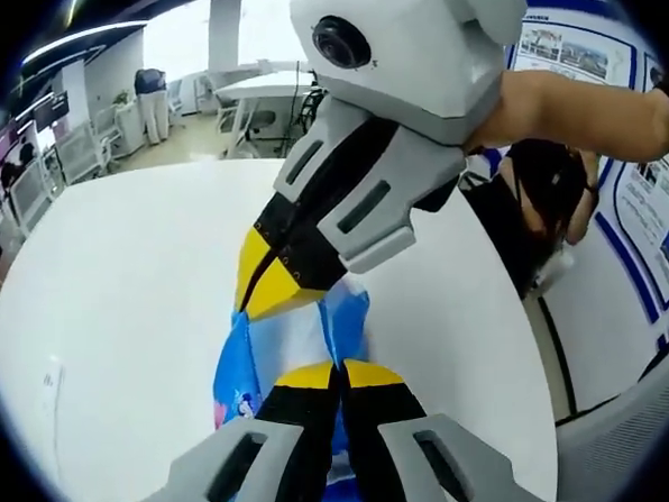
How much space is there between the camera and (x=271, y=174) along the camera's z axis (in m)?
0.373

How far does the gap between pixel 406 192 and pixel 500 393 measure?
21.6 centimetres

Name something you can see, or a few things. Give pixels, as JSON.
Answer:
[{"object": "blue plastic packet", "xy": [293, 337]}, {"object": "white table", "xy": [119, 292]}]

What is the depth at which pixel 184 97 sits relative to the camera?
302.5cm

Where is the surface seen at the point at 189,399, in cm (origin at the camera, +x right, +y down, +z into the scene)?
(-11.9, 11.9, 13.8)

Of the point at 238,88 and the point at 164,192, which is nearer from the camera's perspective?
the point at 164,192

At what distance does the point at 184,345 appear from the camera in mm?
170

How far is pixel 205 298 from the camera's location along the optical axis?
207mm

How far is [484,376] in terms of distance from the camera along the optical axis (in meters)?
0.168

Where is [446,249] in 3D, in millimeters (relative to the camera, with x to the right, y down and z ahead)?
(144, -2, 283)

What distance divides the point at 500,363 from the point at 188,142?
138.68 inches

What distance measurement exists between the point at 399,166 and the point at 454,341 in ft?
0.608

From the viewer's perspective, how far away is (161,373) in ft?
0.479

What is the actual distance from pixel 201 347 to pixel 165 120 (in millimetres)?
3911

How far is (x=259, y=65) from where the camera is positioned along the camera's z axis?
8.776 ft

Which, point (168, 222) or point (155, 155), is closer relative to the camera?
point (168, 222)

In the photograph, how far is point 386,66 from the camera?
2.32 inches

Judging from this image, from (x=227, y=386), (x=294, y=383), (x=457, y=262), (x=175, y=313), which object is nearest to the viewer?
(x=294, y=383)
